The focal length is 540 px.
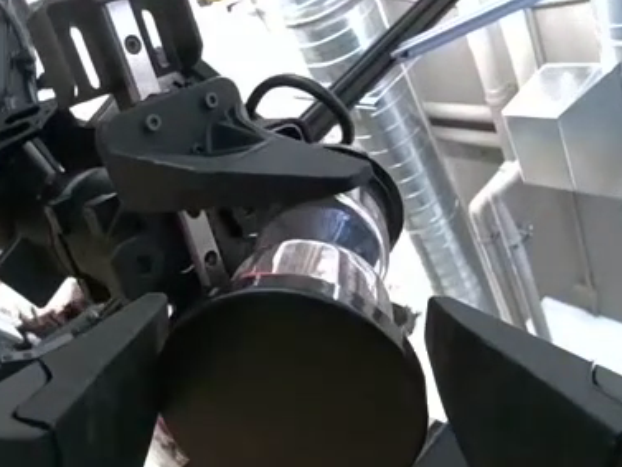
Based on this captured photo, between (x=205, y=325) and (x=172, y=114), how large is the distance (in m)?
0.089

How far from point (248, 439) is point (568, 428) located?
5.1 centimetres

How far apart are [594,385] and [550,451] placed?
1.0cm

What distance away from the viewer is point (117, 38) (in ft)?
0.582

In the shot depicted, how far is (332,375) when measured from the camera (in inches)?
3.55

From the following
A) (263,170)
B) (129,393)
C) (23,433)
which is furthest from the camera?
(263,170)

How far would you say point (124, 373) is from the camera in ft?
0.249

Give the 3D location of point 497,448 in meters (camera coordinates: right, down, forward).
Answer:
(0.027, 0.032, 0.083)

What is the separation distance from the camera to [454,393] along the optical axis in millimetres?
95

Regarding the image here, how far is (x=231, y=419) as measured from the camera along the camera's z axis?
0.093m

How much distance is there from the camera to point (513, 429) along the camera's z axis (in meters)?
0.079

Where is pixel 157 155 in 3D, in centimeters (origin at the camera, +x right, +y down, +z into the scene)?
(-4.3, -2.2, 14.4)

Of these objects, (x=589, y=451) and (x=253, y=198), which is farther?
(x=253, y=198)

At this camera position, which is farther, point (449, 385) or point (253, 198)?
point (253, 198)

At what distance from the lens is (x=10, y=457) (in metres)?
0.046

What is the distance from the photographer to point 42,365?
0.069m

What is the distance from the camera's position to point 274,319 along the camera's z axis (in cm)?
8.8

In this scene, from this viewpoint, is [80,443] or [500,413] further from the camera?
[500,413]

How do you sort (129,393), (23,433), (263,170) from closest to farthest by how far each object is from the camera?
(23,433)
(129,393)
(263,170)

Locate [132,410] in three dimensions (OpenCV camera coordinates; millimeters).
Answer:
(-28, 27, 80)

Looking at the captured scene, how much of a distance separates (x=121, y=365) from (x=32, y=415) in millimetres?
18

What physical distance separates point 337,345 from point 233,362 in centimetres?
1.8
